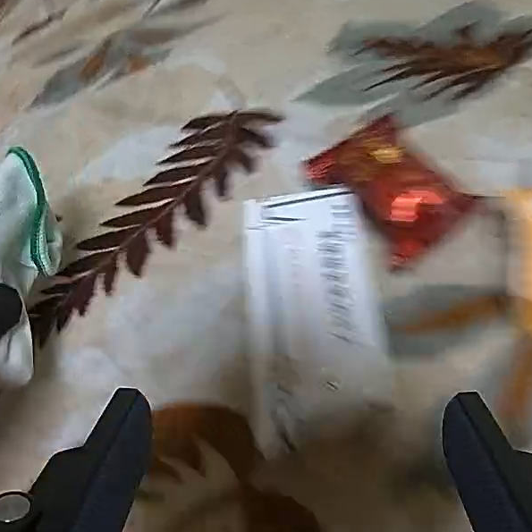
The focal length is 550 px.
- Would turning the camera right swing it away from or toward the wrapper?
- Toward
- Which image direction, left or right, takes a centred tool away from the wrapper?
- Left
